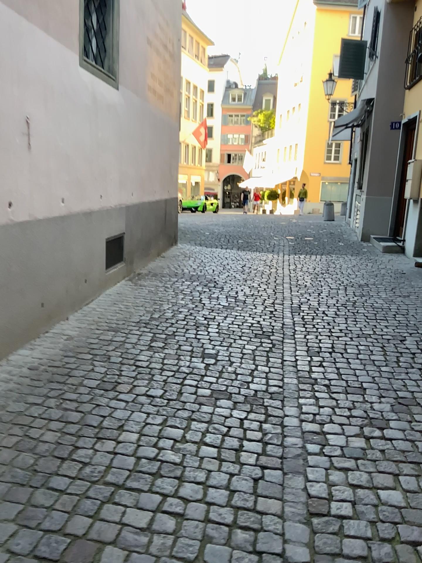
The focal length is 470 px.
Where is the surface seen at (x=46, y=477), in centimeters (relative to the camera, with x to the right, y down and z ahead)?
(-66, 82, 189)

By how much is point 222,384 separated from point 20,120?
2103 millimetres

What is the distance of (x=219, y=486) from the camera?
1926 millimetres

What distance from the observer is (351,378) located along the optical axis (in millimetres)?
3078

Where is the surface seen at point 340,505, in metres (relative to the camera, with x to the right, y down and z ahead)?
(0.52, 0.91, 1.84)

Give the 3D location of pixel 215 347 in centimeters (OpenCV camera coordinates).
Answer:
(4, 55, 353)

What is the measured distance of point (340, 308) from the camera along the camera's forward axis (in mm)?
4746

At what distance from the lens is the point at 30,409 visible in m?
2.40

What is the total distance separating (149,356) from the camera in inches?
128

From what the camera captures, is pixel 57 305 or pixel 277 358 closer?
pixel 277 358

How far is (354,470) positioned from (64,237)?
2.85 m

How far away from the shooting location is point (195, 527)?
1689mm

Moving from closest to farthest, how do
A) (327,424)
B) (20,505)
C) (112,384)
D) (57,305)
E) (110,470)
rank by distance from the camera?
(20,505) → (110,470) → (327,424) → (112,384) → (57,305)

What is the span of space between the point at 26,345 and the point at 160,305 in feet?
4.94

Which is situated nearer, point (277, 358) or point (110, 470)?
point (110, 470)

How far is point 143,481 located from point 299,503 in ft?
2.08

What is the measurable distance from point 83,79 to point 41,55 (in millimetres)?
964

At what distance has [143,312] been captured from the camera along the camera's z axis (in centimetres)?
427

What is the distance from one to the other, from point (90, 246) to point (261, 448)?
2987mm

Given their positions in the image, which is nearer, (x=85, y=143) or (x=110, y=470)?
(x=110, y=470)

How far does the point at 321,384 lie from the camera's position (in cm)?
297

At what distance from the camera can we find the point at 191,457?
6.91 feet

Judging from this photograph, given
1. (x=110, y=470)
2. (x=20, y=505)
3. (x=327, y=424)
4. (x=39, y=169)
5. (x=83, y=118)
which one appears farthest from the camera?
(x=83, y=118)
